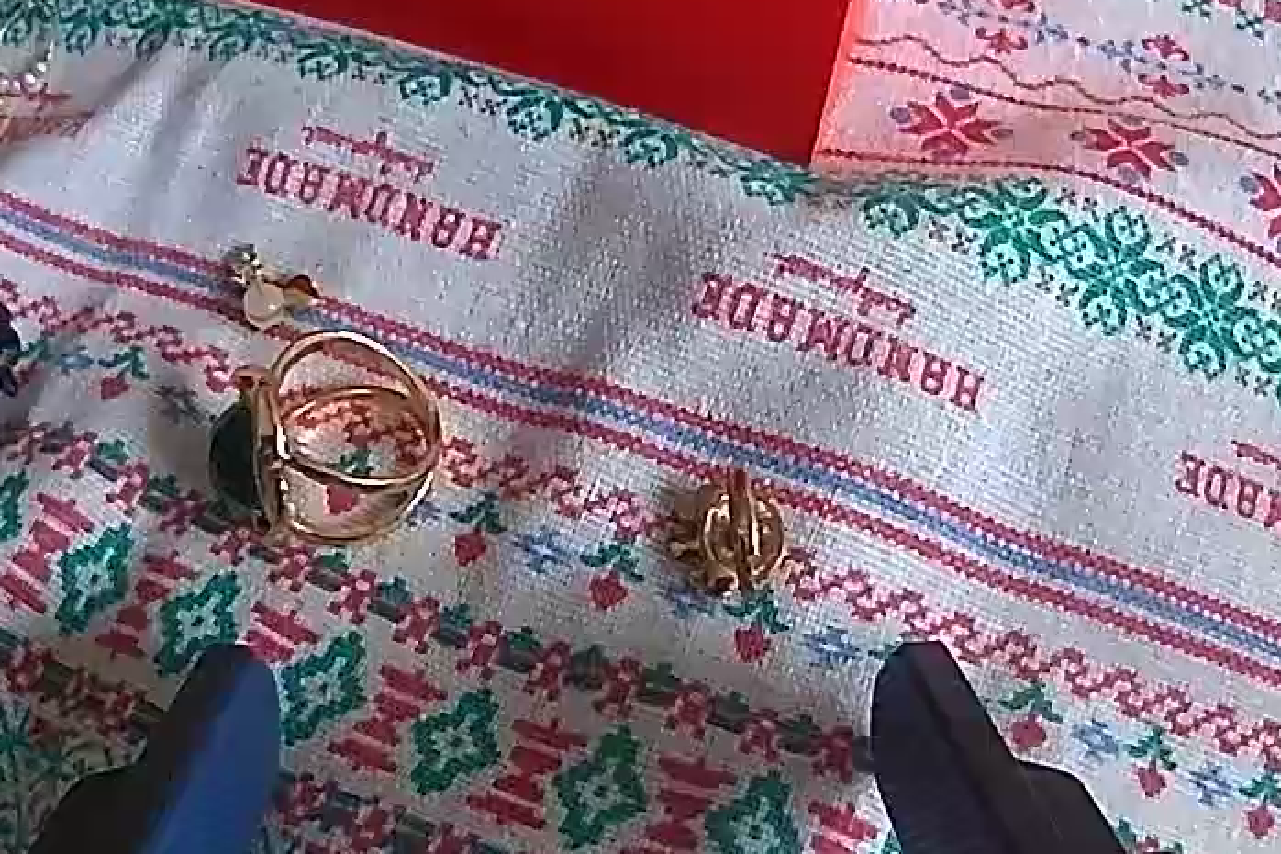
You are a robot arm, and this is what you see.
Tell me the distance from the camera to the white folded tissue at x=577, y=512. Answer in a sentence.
I can't find the white folded tissue in this picture.

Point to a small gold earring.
x=270, y=291

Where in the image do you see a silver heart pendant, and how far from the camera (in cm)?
This image doesn't seem to have a silver heart pendant in it.

